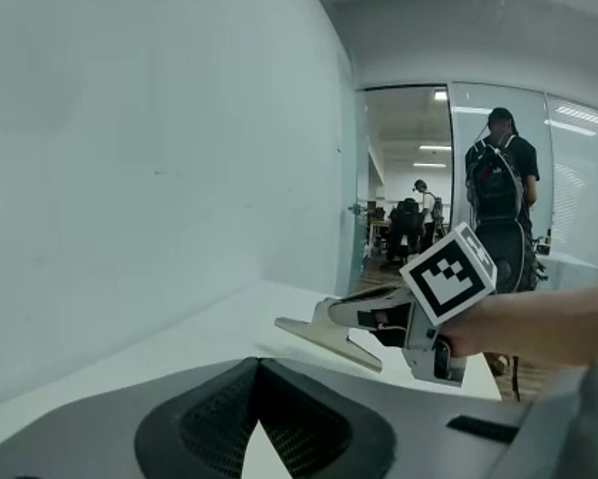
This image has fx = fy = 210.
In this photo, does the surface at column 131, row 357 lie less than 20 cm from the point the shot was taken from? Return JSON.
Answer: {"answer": false}
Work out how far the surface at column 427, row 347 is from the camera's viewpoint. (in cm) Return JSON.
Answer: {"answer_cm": 20.3}
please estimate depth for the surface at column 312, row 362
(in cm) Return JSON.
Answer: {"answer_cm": 33.1}
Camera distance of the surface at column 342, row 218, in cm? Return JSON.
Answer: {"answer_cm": 164.8}
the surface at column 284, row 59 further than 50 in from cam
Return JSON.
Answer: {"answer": false}
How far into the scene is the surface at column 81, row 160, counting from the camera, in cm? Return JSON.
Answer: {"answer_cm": 21.5}
